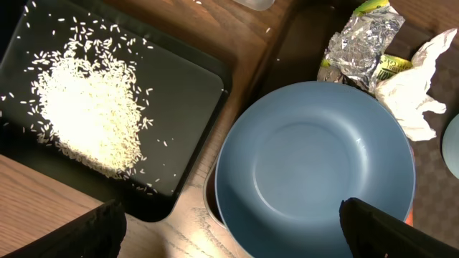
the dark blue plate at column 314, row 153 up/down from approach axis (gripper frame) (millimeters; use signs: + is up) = -75
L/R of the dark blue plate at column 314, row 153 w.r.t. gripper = right
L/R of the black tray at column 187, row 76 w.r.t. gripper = left
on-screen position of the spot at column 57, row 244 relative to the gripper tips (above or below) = below
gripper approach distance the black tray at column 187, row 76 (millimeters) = 200
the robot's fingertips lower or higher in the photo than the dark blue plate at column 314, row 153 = lower
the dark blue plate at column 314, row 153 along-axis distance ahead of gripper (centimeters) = 16.6
